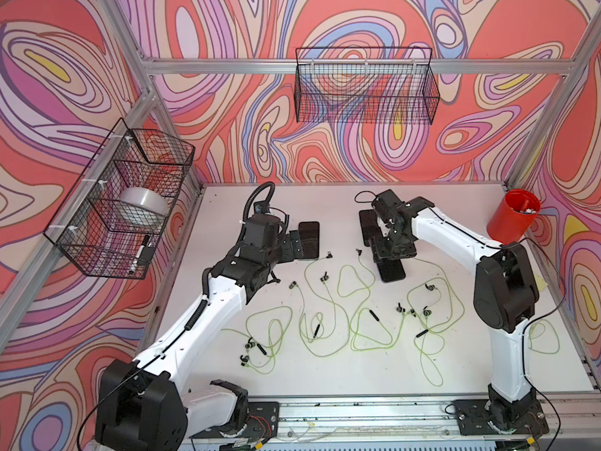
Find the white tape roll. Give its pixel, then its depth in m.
(140, 204), 0.743 m
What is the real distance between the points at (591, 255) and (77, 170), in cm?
123.4
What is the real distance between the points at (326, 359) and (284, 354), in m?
0.110
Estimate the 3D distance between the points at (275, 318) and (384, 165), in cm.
65.7
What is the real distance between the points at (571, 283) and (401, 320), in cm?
51.7
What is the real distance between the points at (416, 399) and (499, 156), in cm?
85.8
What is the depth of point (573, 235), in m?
0.941
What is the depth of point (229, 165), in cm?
119.7
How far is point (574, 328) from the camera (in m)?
0.935
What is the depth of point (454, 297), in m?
0.946
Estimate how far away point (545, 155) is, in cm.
107.1
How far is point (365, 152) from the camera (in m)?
1.171
